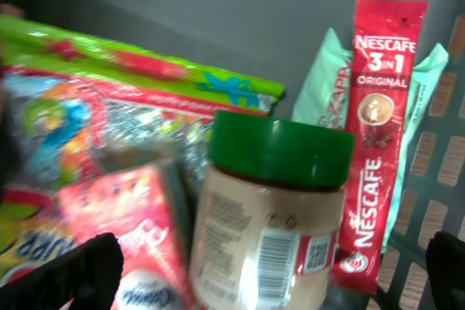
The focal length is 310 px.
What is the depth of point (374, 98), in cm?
15.6
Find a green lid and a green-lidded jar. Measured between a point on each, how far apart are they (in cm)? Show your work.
Green lid: at (280, 152), depth ≈ 11.8 cm
Green-lidded jar: at (271, 197), depth ≈ 11.7 cm
Gap across the image ≈ 1.8 cm
Depth gap = 11.8 - 11.7 = 0.1 cm
Total distance = √(gap across the image² + depth gap²) = √(1.8² + 0.1²) = 1.8 cm
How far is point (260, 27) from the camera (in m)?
0.193
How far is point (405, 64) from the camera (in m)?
0.152
